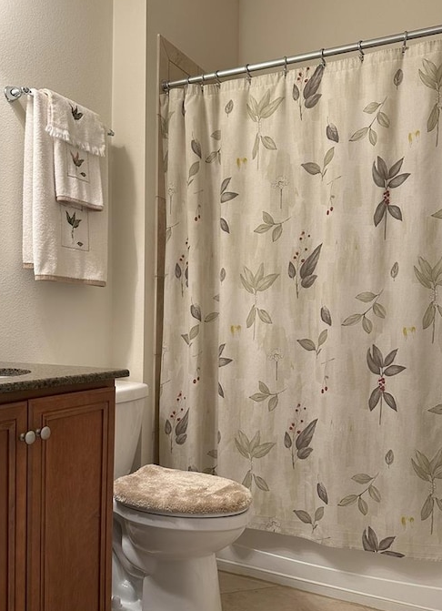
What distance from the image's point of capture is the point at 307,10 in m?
2.93

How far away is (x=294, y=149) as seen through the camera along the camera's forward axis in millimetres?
2217

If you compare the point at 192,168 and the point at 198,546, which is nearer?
the point at 198,546

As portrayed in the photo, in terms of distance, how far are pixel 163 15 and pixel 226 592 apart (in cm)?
228

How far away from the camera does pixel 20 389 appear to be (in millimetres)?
1194

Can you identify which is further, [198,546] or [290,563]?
[290,563]

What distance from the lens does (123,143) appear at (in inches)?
94.0

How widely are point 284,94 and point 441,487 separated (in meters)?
1.51

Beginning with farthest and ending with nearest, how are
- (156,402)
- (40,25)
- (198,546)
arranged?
(156,402), (40,25), (198,546)

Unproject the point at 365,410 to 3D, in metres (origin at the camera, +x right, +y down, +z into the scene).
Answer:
(0.51, 0.37, 2.05)

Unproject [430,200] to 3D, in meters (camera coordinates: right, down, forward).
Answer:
(0.69, -0.34, 1.98)

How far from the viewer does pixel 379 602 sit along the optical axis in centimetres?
205

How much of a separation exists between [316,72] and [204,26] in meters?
0.83

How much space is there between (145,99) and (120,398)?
1.17 meters

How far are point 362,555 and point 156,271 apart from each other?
1.34m

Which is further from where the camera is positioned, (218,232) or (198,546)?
(218,232)

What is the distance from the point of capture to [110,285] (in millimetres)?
2380

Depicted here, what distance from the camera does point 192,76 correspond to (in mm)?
2632

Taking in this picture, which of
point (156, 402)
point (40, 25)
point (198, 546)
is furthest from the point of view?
point (156, 402)

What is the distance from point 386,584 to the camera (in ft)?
6.71

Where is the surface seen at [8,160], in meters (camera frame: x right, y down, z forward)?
(-0.67, -0.45, 1.88)

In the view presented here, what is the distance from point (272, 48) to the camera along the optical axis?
301 cm

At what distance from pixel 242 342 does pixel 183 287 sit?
34 centimetres
